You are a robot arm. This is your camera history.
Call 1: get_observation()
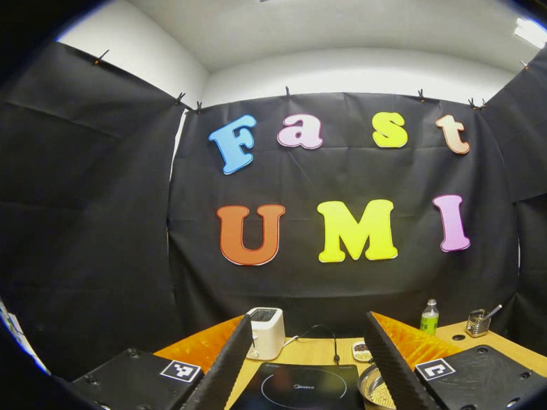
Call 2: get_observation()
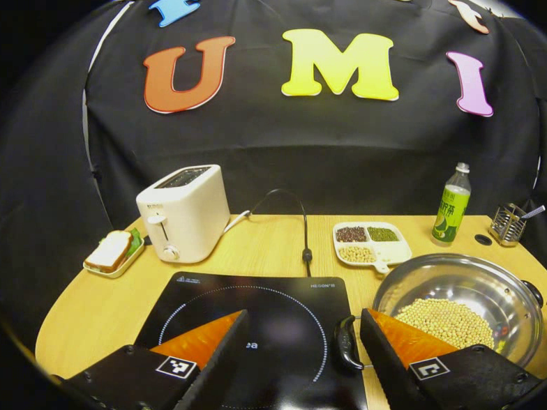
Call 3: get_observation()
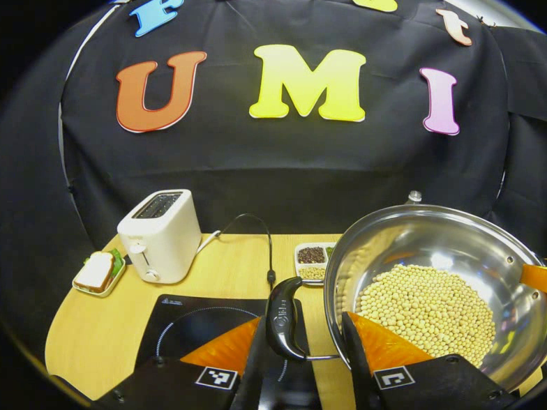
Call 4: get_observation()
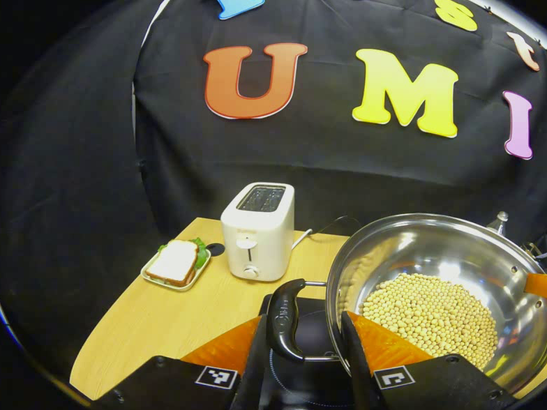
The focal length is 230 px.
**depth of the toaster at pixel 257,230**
0.362 m

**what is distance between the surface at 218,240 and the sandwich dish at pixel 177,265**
0.168 m

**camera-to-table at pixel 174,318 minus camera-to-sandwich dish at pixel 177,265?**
-0.086 m

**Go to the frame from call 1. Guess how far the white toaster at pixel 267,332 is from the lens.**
0.534 m

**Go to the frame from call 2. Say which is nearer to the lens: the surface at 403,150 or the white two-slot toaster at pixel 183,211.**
the white two-slot toaster at pixel 183,211

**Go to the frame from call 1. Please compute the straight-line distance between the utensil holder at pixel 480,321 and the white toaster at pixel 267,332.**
0.704 m

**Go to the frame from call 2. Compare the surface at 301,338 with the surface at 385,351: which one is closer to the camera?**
the surface at 385,351

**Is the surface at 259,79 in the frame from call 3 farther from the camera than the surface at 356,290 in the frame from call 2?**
yes

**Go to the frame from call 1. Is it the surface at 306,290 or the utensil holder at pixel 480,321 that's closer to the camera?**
the utensil holder at pixel 480,321

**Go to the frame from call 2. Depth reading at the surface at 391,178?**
0.580 m

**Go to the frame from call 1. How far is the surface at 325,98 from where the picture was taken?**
1.106 m

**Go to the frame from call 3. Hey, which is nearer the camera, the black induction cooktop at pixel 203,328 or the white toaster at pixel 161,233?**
the black induction cooktop

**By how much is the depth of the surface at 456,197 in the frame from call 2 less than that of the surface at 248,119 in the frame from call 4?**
0.283 m

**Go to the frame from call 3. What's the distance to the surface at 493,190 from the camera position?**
0.537 m

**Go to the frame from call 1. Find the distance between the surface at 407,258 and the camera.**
0.769 m

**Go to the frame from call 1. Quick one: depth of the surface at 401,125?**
0.943 m

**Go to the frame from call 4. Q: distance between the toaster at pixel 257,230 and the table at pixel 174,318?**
0.233 m

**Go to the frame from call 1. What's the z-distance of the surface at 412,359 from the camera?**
0.063 m

